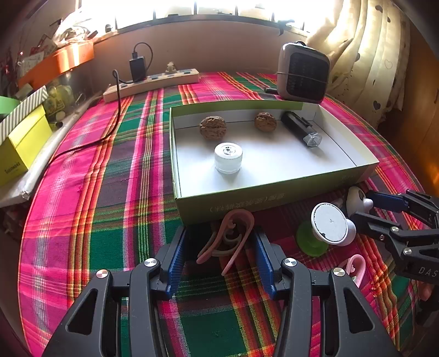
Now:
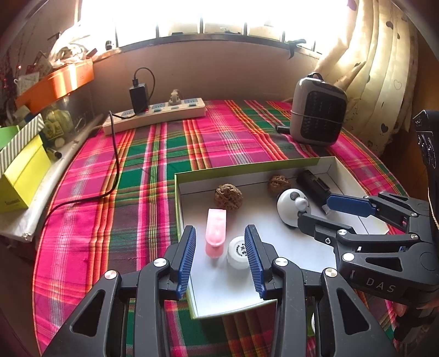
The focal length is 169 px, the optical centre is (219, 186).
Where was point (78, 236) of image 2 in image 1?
[75, 174]
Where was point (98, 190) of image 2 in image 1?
[98, 137]
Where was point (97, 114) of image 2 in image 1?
[96, 91]
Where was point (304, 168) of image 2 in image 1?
[288, 110]
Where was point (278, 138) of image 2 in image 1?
[266, 96]
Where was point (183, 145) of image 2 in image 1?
[178, 100]
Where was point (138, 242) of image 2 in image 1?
[132, 166]
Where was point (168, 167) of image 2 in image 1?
[164, 114]
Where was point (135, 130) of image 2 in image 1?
[133, 96]
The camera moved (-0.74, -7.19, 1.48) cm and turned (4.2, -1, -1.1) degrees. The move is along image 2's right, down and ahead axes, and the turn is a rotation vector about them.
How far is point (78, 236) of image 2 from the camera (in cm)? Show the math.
In image 1: (75, 174)
Lens distortion: too large to triangulate
Depth ≈ 15.4 cm
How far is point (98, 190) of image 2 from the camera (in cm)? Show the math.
In image 1: (98, 137)
Lens distortion: too large to triangulate
Depth ≈ 20.7 cm
